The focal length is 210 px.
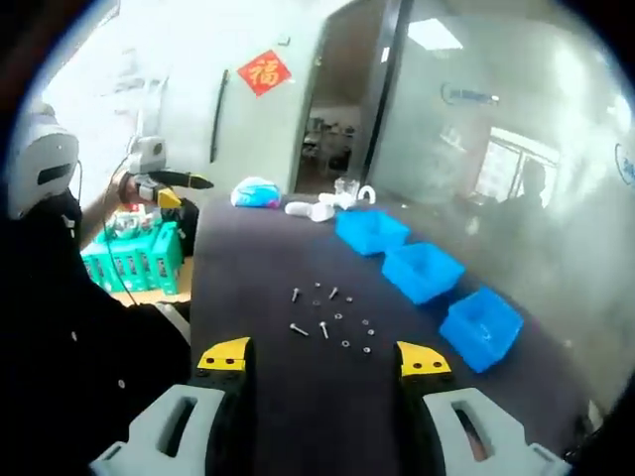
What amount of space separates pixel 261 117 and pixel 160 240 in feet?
3.843

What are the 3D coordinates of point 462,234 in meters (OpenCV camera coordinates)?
(0.427, -0.034, 0.574)

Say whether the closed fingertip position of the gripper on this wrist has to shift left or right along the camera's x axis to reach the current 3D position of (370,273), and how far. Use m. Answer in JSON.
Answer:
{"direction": "right", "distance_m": 0.070}

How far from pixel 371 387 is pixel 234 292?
0.227 meters

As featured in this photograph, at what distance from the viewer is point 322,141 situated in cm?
151.6

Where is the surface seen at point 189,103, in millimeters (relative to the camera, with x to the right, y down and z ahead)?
(-1094, -1111, 1092)

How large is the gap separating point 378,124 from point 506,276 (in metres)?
0.775

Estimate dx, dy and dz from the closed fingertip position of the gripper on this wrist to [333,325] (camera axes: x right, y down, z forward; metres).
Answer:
(-0.004, 0.054, 0.145)

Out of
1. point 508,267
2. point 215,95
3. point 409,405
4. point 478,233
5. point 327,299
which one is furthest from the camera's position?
point 215,95

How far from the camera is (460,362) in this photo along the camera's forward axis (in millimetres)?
232

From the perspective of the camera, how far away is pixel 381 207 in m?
0.844

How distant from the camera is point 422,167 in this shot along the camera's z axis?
678 mm

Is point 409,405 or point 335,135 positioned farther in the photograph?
point 335,135

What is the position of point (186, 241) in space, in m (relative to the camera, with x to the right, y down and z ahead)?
(-1.096, -0.029, 1.352)

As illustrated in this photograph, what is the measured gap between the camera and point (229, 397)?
5.4 centimetres

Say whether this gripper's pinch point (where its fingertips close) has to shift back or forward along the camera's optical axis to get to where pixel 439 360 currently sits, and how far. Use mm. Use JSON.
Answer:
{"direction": "back", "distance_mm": 50}

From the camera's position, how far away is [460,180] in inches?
21.78

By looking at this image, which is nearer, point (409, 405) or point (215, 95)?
point (409, 405)

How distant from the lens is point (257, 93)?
1.257m

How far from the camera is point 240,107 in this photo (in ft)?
4.183

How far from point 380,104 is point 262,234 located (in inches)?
29.75

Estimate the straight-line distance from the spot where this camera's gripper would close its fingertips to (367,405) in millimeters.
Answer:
128

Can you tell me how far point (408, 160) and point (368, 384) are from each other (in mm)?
768

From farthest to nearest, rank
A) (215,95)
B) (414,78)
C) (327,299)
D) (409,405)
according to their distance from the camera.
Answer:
(215,95), (414,78), (327,299), (409,405)

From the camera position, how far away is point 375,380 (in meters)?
0.205

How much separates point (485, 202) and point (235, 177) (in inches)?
67.15
